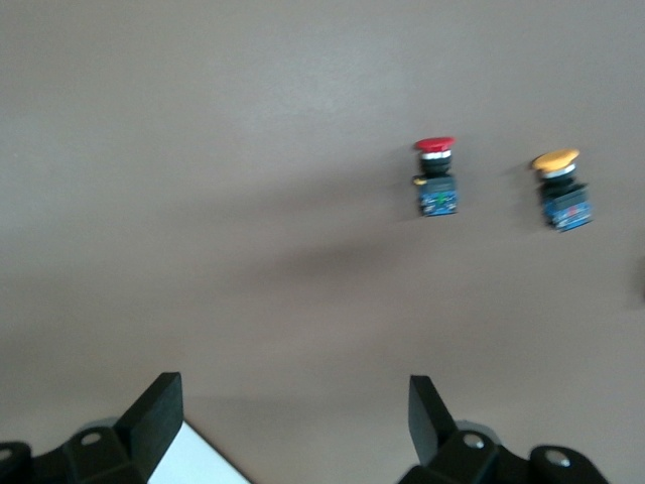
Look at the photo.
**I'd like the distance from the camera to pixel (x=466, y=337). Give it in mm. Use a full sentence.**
Looking through the camera, pixel (x=466, y=337) is about 476 millimetres away.

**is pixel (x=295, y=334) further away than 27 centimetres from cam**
Yes.

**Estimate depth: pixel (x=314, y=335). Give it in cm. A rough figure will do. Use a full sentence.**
Pixel (x=314, y=335) is at a depth of 48 centimetres.

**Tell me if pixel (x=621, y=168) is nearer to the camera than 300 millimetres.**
No.

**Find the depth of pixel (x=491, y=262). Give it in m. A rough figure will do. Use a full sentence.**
In camera coordinates, pixel (x=491, y=262) has a depth of 0.45 metres.

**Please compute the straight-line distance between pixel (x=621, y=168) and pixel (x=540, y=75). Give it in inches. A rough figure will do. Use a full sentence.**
From pixel (x=621, y=168) to pixel (x=540, y=75) it is 5 inches.

